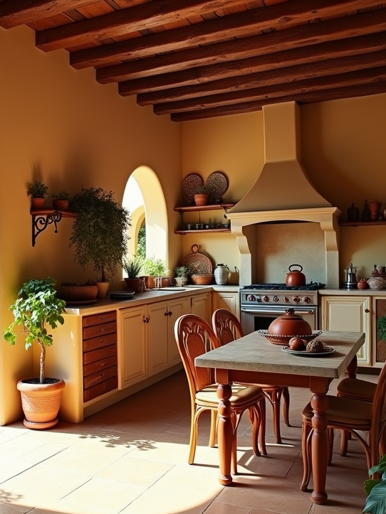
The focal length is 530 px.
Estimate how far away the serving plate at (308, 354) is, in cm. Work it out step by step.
Endpoints: (283, 351), (336, 350)
True size ≈ 32.4 cm
Size in the image = √((336 − 283)² + (351 − 350)²) = 53 px
Distance = focal length × true size / size in the image = 530 × 32.4 / 53 = 324.0 cm
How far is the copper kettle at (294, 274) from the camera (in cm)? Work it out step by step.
Endpoints: (295, 263), (295, 287)
True size ≈ 30.0 cm
Size in the image = 287 − 263 = 24 px
Distance = focal length × true size / size in the image = 530 × 30.0 / 24 = 662.5 cm
